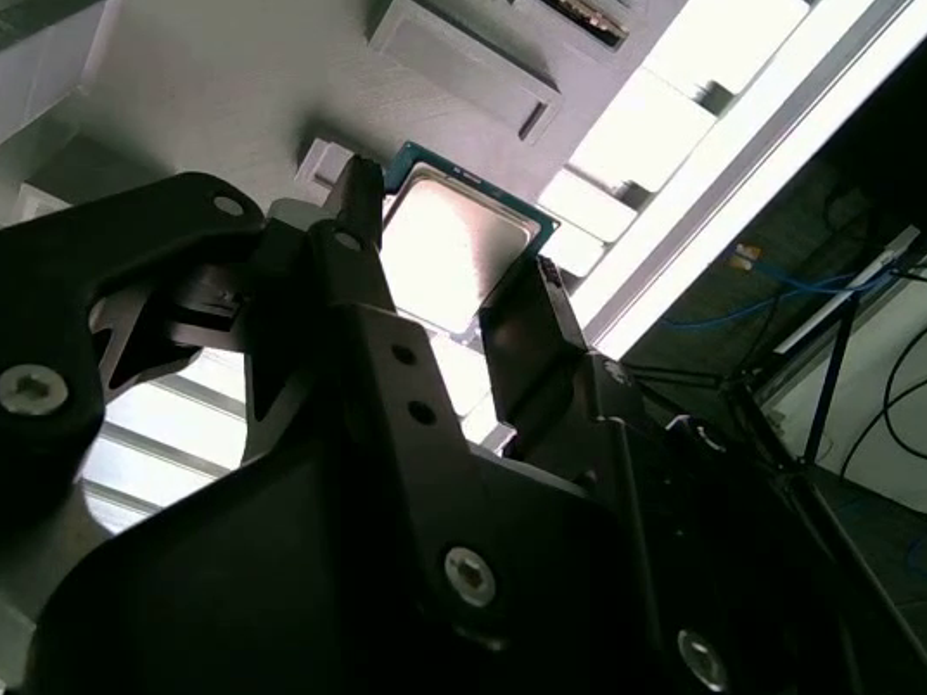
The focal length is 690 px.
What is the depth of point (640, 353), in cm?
134.1
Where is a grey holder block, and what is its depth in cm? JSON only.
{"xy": [414, 35], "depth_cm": 19.2}
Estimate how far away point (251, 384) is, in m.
0.109
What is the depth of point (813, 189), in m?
1.144
